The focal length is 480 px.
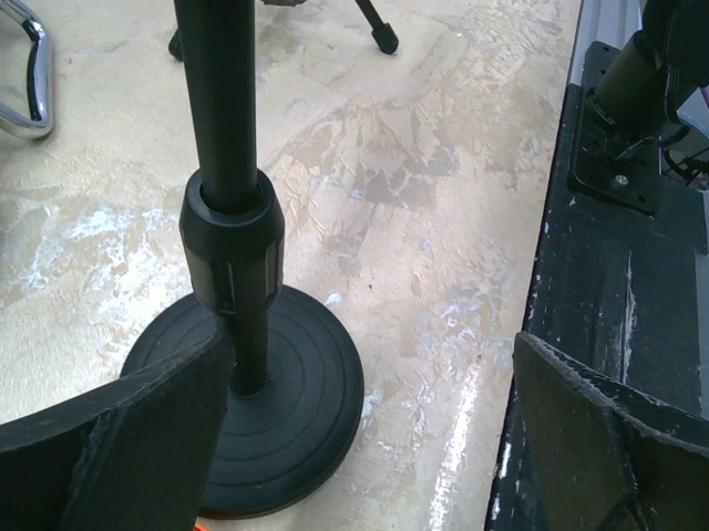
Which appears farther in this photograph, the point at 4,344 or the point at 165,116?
the point at 165,116

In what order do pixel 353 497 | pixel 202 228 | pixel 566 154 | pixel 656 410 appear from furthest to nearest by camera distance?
pixel 566 154 → pixel 353 497 → pixel 202 228 → pixel 656 410

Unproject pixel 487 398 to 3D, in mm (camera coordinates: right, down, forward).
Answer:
(71, 71, 248)

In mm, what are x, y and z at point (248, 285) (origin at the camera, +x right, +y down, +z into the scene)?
(-26, 5, 122)

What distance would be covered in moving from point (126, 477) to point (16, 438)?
2.1 cm

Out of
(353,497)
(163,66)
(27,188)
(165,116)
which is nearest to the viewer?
(353,497)

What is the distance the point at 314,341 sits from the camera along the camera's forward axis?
0.764ft

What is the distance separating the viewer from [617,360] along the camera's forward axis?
26.6cm

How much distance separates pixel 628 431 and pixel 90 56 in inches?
14.54

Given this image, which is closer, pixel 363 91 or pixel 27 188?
pixel 27 188

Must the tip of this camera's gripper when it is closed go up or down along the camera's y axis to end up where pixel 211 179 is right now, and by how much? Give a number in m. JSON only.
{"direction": "up", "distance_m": 0.043}

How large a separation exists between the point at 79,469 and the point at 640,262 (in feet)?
1.08

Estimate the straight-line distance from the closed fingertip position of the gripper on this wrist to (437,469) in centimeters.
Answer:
11.2

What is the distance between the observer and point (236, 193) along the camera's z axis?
0.333ft

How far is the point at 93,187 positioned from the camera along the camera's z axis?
27.5cm

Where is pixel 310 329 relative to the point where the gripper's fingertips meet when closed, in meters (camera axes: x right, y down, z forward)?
(-0.027, 0.006, 0.088)

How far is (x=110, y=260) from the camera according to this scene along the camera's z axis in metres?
0.26

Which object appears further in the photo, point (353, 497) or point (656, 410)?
point (353, 497)

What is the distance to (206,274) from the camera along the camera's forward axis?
117 millimetres

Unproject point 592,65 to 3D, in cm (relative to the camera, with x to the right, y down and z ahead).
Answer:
(21.5, -18.1, 41.2)

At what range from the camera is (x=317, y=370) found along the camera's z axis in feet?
0.74

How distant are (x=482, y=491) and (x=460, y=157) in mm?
220

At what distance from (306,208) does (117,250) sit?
0.338ft

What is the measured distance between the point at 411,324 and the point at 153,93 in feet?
0.73

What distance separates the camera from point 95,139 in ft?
0.96

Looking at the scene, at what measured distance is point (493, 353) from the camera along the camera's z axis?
0.26m

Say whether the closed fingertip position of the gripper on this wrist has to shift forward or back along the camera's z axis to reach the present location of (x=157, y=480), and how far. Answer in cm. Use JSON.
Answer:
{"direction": "back", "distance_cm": 4.5}
